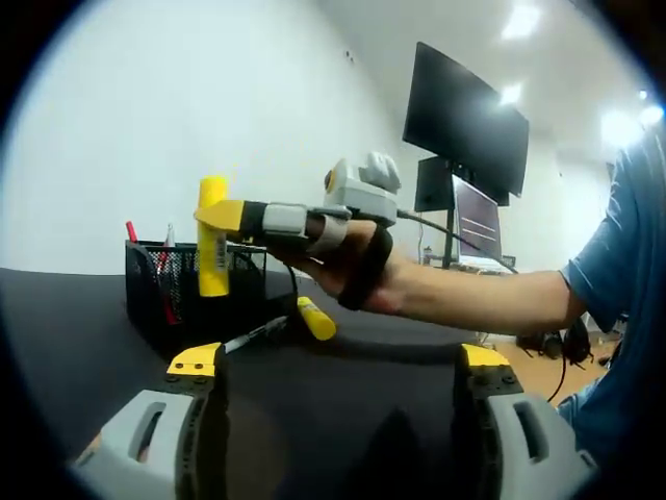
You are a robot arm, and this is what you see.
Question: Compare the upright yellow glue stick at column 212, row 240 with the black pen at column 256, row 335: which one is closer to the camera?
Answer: upright yellow glue stick

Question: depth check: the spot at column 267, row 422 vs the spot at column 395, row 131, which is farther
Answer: spot at column 395, row 131

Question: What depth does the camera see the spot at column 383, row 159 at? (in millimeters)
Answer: 199

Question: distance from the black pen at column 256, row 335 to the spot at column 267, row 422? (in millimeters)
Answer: 136

